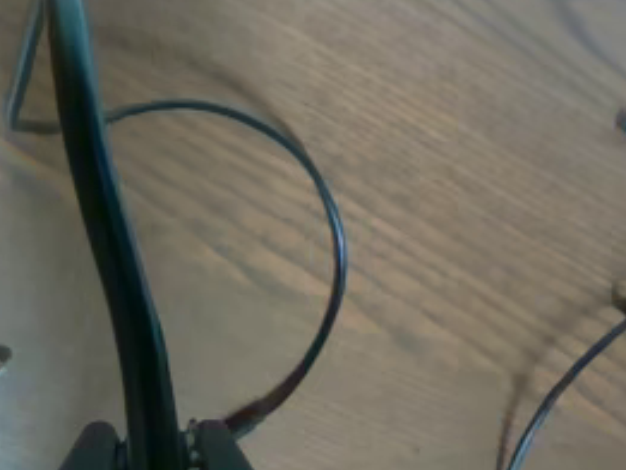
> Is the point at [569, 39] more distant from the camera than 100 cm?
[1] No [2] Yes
[1] No
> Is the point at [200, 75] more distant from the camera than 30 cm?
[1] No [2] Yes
[2] Yes
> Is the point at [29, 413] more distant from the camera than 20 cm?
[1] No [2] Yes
[2] Yes
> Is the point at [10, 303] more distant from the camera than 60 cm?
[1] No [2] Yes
[1] No
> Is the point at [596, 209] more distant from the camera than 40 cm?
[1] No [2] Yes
[2] Yes
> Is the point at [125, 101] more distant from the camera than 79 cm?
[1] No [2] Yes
[1] No
